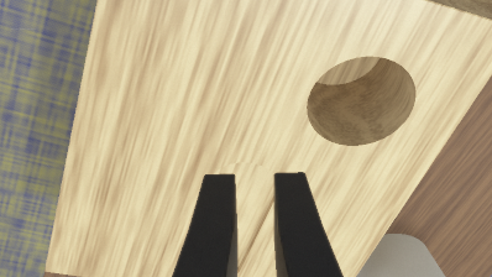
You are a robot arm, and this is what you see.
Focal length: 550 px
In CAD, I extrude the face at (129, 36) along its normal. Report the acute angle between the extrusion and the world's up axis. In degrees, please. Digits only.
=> 0
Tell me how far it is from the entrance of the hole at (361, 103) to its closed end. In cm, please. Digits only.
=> 5.4
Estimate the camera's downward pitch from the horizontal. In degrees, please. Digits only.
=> 50
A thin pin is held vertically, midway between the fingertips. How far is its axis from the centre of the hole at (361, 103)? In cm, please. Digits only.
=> 6.9
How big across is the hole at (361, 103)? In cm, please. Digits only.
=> 5.1
